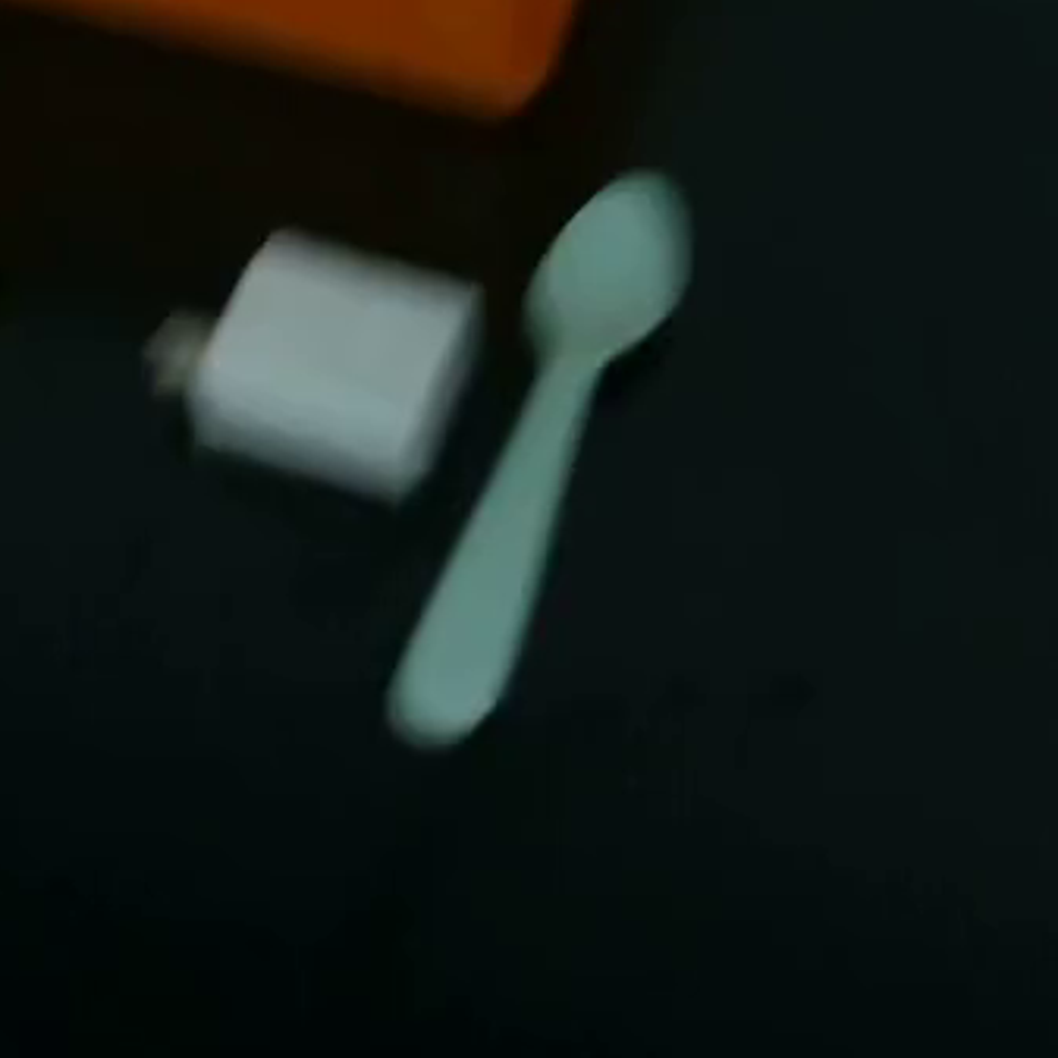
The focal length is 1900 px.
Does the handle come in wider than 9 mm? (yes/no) yes
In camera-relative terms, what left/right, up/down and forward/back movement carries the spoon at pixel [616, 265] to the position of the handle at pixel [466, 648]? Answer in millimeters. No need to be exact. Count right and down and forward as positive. -34, 94, -65
